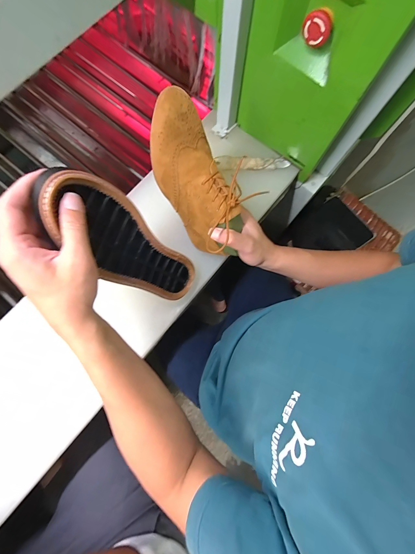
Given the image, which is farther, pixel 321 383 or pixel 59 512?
pixel 59 512

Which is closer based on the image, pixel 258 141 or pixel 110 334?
pixel 110 334

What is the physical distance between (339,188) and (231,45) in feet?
1.813

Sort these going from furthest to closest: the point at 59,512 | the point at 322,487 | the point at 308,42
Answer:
the point at 59,512
the point at 308,42
the point at 322,487

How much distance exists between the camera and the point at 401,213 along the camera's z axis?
2050 mm

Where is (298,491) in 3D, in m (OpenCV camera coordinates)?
(0.075, 0.177, 0.211)

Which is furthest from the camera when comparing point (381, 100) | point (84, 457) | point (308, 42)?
point (84, 457)

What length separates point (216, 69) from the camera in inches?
18.84

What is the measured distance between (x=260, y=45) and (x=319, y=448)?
1.727 feet

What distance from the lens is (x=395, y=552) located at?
0.153m

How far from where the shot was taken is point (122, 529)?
1.634 ft

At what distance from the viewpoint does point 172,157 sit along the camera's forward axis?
13.48 inches

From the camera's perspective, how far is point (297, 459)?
221mm

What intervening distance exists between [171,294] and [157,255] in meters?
0.074

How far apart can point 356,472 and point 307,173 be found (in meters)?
0.520

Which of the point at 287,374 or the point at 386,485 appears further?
the point at 287,374

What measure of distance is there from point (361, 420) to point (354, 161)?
709 mm

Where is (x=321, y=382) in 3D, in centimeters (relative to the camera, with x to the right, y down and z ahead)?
(11.1, 10.2, 24.8)

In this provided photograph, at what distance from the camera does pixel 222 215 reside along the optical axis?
0.372m

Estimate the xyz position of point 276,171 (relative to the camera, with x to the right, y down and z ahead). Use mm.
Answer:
(143, -220, 532)

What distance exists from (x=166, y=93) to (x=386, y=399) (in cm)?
37.5

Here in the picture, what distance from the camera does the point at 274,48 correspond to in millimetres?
389

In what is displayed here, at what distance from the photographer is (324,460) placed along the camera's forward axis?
204 millimetres
